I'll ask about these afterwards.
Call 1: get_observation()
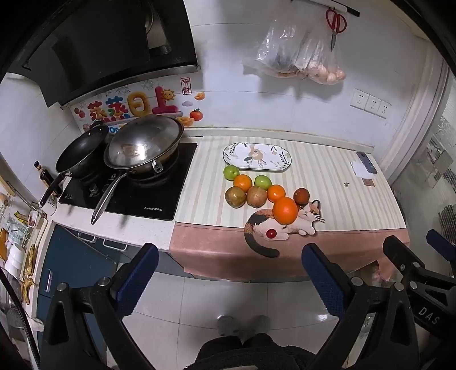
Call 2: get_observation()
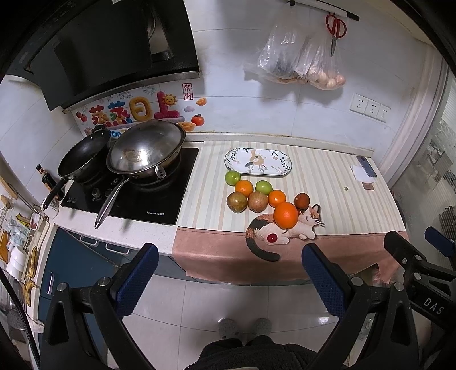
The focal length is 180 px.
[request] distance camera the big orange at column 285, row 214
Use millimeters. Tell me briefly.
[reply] I'd estimate 496 mm.
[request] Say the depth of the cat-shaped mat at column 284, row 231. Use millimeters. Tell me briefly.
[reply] Looks like 523 mm.
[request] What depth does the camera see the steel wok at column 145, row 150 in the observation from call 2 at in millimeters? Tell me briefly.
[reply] It's about 508 mm away.
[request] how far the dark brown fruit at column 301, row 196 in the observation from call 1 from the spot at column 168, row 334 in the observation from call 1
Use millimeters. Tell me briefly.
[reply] Straight line: 1199 mm.
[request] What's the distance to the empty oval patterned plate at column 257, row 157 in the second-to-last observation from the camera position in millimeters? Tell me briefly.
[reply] Somewhere near 704 mm.
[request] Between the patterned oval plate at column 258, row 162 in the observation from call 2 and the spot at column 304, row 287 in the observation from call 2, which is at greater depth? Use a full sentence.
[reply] The farther one is the spot at column 304, row 287 in the observation from call 2.
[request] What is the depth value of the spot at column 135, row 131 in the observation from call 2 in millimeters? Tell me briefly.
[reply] 530 mm.
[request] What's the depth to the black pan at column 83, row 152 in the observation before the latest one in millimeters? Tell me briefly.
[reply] Estimated at 678 mm.
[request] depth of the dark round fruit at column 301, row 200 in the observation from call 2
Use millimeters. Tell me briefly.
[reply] That's 550 mm.
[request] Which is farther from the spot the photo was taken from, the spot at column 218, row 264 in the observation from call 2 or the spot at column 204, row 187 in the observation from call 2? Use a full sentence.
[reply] It's the spot at column 204, row 187 in the observation from call 2.
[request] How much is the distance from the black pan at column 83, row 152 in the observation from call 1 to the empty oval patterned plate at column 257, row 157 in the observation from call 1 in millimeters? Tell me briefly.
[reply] Straight line: 905 mm.
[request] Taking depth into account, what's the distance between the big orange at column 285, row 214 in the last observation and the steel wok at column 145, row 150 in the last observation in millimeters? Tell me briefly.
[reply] Just about 482 mm.
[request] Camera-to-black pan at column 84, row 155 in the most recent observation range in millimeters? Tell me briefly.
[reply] Depth: 694 mm.
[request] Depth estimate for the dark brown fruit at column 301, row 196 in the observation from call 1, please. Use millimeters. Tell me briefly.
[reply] Looks like 541 mm.
